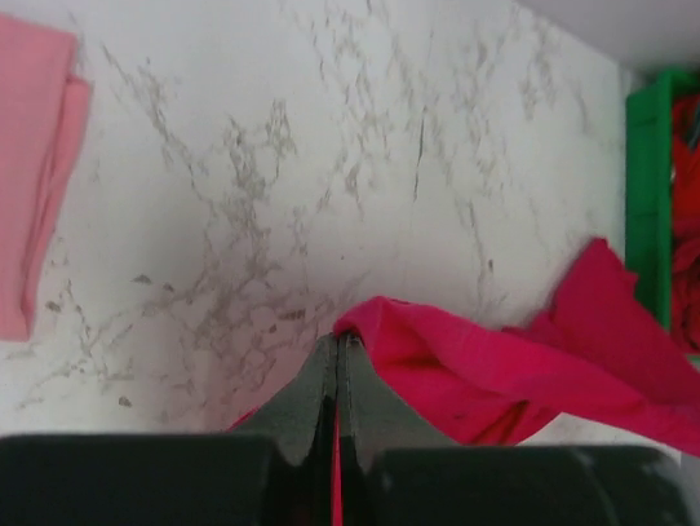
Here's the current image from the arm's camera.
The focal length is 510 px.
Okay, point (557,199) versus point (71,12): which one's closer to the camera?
point (71,12)
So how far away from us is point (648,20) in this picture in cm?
60.8
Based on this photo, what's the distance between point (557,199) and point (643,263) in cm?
15.0
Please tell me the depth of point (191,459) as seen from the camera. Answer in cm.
3.3
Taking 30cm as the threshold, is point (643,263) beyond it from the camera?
yep
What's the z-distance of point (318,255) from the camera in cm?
45.2
